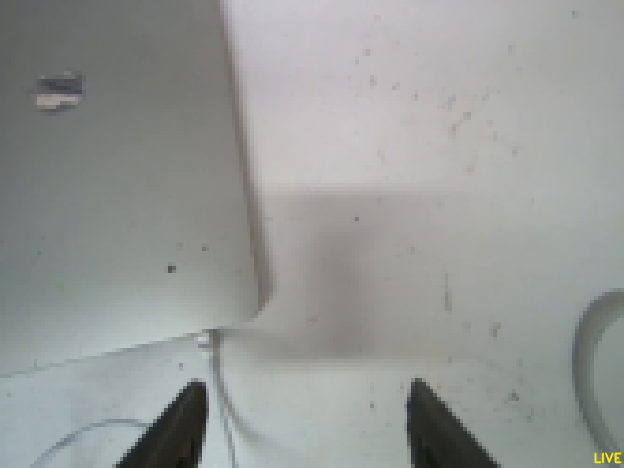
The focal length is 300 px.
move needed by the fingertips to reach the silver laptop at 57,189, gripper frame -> It's 145 millimeters to the left, 25 millimeters up and 103 millimeters forward.
